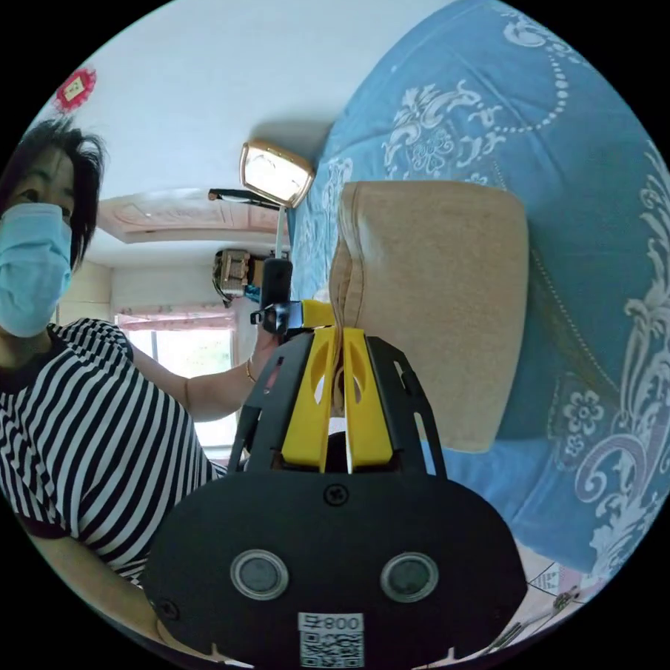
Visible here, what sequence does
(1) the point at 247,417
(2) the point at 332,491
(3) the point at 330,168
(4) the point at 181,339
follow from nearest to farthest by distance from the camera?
(2) the point at 332,491, (1) the point at 247,417, (3) the point at 330,168, (4) the point at 181,339

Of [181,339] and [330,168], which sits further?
[181,339]

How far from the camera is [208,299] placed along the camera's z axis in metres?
2.97

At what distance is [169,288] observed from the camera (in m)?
2.70

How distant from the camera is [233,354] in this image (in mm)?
3264

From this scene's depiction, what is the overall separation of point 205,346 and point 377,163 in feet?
12.13

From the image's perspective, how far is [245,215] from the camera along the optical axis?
5.577ft

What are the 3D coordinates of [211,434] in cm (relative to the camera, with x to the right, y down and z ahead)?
(-242.4, 194.4, 341.3)

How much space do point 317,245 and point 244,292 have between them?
2.09 m

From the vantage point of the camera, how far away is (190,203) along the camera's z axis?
1325mm

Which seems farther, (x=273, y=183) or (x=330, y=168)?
(x=273, y=183)

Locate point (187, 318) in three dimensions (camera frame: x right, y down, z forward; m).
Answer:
(-2.390, -0.263, 2.908)

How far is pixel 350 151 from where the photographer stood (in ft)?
1.67

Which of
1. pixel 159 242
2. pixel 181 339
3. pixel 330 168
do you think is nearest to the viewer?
pixel 330 168

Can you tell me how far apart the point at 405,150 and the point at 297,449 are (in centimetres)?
50.3

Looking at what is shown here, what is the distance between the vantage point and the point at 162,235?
1.74 meters

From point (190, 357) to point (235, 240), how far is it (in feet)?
7.53

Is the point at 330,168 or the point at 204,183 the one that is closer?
the point at 330,168

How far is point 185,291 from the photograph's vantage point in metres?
2.81

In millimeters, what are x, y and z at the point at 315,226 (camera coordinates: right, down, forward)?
(-89, -471, 836)

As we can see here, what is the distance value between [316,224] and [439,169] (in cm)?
64.7

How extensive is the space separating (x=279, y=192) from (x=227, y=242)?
4.533ft

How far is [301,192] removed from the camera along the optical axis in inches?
37.96
